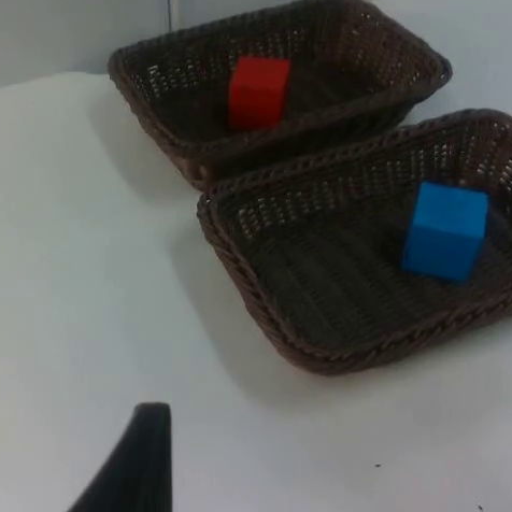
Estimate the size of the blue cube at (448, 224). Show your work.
Actual size ≈ 6.9 cm
Edge pixels: (436, 277), (457, 187)
Apparent size = √((457 - 436)² + (277 - 187)²) = 92 px
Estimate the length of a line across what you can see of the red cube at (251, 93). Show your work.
Actual size ≈ 5.1 cm
Edge pixels: (229, 92), (285, 96)
Apparent size = √((285 - 229)² + (96 - 92)²) = 56 px
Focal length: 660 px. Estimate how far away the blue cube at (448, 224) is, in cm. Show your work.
Distance = focal length · actual size / apparent size = 660 · 6.9 / 92 = 49.5 cm
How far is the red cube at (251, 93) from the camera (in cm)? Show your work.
Distance = focal length · actual size / apparent size = 660 · 5.1 / 56 = 60.1 cm
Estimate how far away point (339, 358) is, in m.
0.41
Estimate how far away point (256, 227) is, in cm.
54.6
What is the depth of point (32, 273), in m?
0.55
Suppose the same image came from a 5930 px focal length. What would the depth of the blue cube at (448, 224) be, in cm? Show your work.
Distance = focal length · actual size / apparent size = 5930 · 6.9 / 92 = 444.8 cm
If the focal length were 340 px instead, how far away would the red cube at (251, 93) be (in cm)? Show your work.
Distance = focal length · actual size / apparent size = 340 · 5.1 / 56 = 31.0 cm
